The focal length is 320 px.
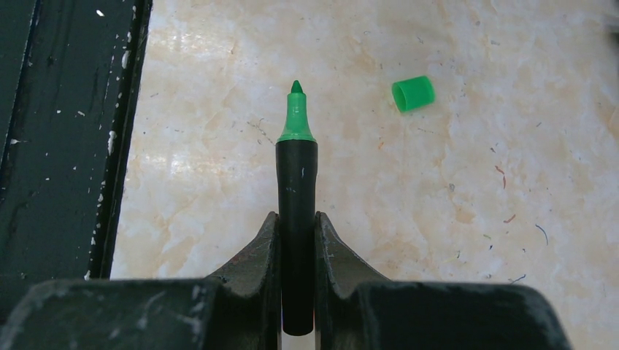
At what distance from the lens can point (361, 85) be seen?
273 millimetres

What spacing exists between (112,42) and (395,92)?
0.747 ft

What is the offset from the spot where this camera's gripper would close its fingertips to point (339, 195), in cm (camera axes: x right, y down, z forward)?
(2.8, -0.6, 10.8)

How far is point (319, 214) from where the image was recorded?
5.47 inches

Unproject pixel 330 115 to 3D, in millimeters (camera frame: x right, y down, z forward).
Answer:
(17, -51, 263)

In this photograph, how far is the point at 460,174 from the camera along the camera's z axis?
0.28 meters

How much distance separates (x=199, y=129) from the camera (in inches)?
9.47

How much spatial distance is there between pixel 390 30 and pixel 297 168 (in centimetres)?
22.7

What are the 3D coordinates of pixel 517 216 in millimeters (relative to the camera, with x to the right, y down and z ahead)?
(192, 36, 289)

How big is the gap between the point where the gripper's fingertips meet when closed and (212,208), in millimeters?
111

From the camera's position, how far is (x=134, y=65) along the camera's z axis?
23.6 cm

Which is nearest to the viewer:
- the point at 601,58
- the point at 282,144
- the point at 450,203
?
the point at 282,144

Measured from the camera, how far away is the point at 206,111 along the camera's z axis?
243 millimetres

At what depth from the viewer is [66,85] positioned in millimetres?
223

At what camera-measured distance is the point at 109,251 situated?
0.22 metres

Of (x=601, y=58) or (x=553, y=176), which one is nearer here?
(x=553, y=176)

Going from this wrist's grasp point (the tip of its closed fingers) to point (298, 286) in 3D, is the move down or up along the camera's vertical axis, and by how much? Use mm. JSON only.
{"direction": "down", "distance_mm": 21}

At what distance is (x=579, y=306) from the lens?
11.49 inches

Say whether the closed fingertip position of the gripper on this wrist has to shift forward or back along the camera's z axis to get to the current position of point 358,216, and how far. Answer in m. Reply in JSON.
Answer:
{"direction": "forward", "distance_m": 0.109}

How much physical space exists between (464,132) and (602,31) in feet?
0.71

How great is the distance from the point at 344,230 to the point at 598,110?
304 millimetres

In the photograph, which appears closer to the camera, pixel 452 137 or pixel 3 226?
pixel 3 226

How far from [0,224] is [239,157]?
160 millimetres

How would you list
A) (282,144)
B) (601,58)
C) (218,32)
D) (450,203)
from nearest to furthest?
(282,144)
(218,32)
(450,203)
(601,58)

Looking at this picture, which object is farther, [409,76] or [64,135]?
[409,76]

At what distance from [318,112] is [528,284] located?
24.5cm

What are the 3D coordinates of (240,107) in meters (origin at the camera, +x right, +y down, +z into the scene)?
(-0.055, -0.055, 0.249)
